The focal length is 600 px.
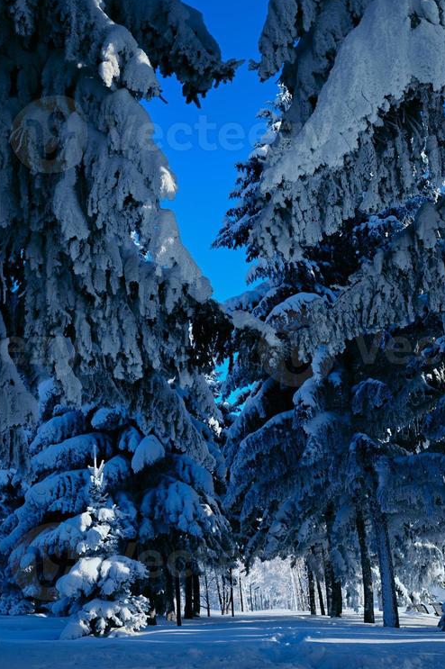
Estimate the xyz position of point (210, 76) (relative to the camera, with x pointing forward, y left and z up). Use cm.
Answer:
(555, 11, 232)

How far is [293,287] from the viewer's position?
16.3 metres

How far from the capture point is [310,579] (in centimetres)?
2615

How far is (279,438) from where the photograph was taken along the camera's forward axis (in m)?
15.3

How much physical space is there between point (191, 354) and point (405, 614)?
2585 cm

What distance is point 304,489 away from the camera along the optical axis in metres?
15.5

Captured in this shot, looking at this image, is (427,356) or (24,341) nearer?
(24,341)

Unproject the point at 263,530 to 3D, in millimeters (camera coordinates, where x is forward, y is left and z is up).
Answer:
(18741, -1287, -6170)

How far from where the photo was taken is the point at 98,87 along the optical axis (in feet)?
15.6

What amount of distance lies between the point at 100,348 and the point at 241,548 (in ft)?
59.8

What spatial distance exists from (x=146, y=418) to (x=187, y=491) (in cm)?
1017

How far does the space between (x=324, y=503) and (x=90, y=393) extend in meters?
11.3

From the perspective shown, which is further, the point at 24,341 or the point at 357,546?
the point at 357,546

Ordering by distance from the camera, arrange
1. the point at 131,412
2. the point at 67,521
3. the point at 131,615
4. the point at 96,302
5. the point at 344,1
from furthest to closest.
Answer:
the point at 67,521
the point at 131,615
the point at 131,412
the point at 96,302
the point at 344,1

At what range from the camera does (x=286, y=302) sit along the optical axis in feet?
48.0

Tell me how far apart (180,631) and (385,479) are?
5387 mm

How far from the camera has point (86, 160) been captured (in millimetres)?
4699

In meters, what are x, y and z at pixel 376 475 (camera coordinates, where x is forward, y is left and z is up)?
(13.75, -3.52, -3.24)

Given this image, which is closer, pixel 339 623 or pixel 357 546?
pixel 339 623

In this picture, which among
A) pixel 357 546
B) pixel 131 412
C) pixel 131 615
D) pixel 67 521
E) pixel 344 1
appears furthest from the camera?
pixel 357 546

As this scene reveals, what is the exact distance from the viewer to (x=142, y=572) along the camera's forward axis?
497 inches

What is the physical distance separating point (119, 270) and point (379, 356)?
10.8 metres

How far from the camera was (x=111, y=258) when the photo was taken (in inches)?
198
